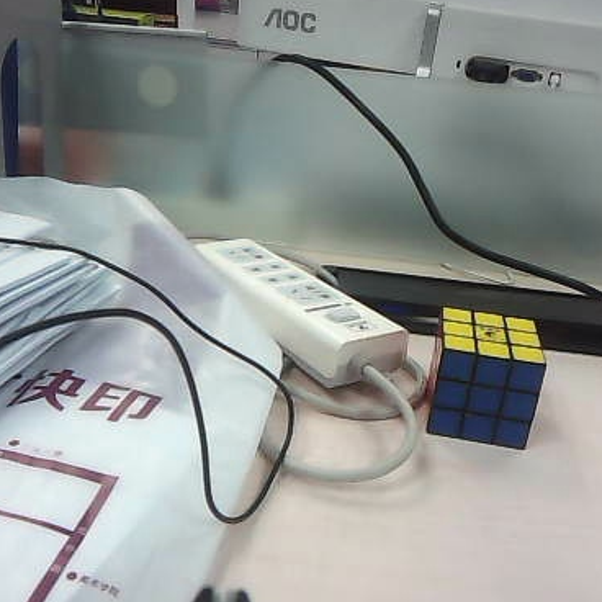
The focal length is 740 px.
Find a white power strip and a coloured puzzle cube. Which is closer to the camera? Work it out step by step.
White power strip: at (308, 306), depth: about 48.3 cm
Coloured puzzle cube: at (488, 378), depth: about 41.7 cm
Comparison: 41.7 < 48.3
Closer to the camera: coloured puzzle cube
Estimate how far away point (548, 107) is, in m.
0.626
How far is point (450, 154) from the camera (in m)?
0.649
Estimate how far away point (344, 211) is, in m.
0.681
